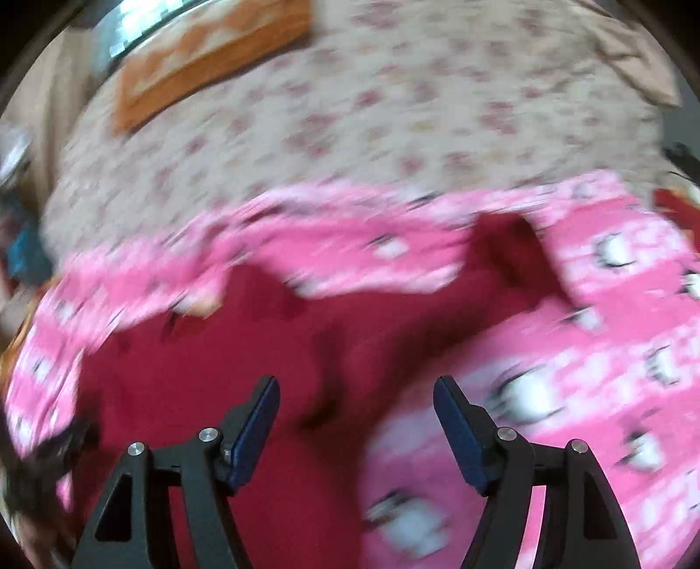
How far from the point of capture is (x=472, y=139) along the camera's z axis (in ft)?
0.904

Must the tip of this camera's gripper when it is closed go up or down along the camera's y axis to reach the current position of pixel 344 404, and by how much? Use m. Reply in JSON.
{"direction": "down", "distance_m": 0.028}

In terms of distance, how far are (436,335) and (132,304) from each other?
49.2cm

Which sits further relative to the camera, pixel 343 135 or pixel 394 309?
pixel 343 135

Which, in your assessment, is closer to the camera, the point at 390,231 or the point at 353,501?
the point at 353,501

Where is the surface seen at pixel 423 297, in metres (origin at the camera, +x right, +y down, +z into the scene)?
(0.057, -0.010, 0.210)

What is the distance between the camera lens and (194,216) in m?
0.338

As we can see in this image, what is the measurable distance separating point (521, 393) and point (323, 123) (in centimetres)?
36.5

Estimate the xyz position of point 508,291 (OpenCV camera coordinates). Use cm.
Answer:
(14.0, -1.7, 21.4)

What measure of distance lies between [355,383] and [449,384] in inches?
3.70

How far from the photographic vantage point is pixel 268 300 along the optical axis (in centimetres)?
24.7

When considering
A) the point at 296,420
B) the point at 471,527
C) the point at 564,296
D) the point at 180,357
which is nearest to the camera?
the point at 471,527

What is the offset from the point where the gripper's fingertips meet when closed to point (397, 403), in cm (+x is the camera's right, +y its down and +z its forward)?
(3.0, 2.9, 5.0)

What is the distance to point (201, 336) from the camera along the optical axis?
0.261m

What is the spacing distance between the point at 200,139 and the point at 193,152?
0.023m

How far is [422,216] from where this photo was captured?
0.934ft

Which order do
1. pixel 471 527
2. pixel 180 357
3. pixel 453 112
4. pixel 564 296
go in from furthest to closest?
pixel 453 112, pixel 180 357, pixel 564 296, pixel 471 527

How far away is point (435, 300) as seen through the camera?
0.671 ft

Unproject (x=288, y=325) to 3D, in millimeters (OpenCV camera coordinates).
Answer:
(-57, 14, 237)

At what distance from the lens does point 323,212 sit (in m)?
0.299

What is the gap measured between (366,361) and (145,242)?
0.400m

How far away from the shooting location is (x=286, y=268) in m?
0.312

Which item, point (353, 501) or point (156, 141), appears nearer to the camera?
point (353, 501)

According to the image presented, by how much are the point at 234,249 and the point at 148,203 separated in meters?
0.220

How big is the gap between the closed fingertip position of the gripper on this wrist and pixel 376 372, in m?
0.057

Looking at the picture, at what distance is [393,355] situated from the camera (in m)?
0.190

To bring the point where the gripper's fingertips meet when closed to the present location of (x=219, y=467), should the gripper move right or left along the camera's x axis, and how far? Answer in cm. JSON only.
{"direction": "left", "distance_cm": 3.9}
